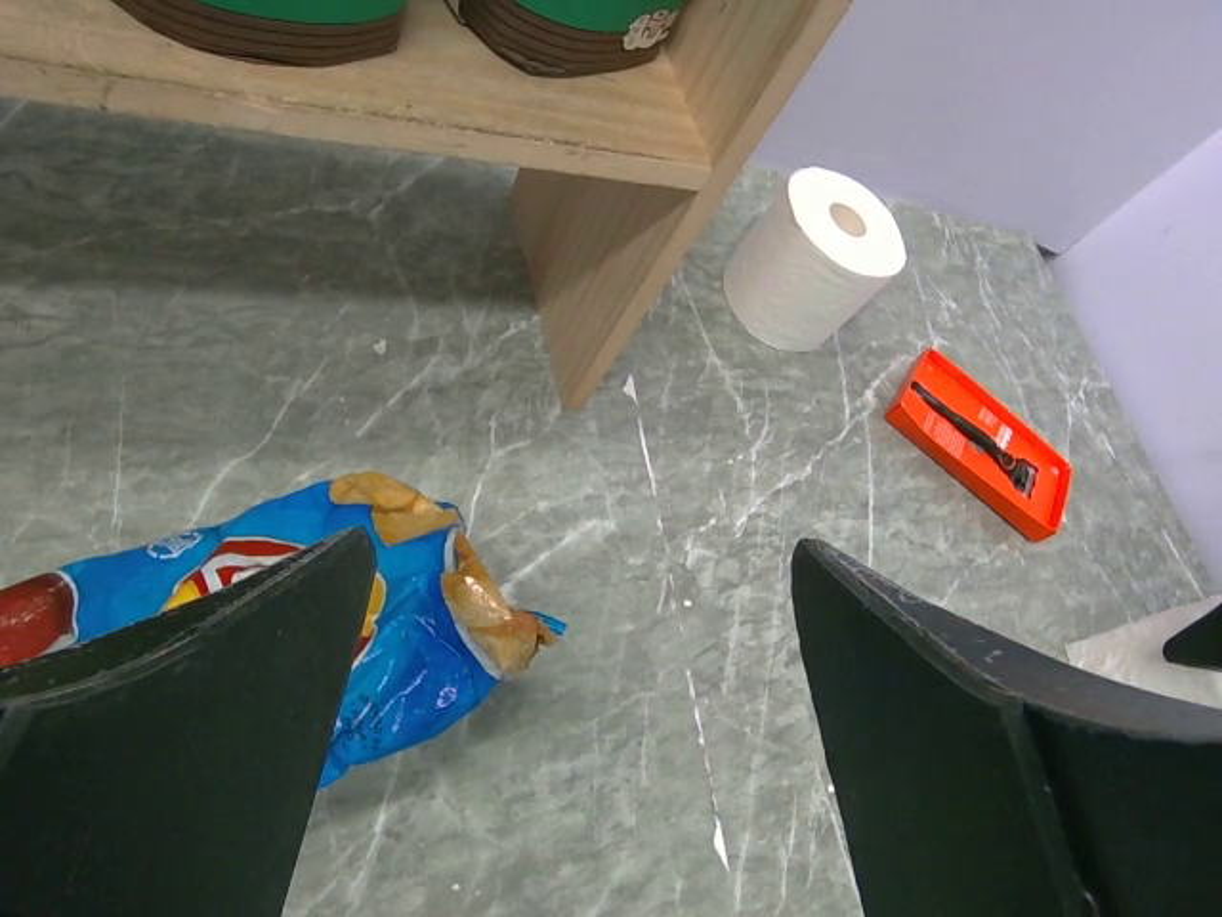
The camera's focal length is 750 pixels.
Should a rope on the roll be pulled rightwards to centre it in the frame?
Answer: no
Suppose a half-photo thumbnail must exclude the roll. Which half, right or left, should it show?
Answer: left
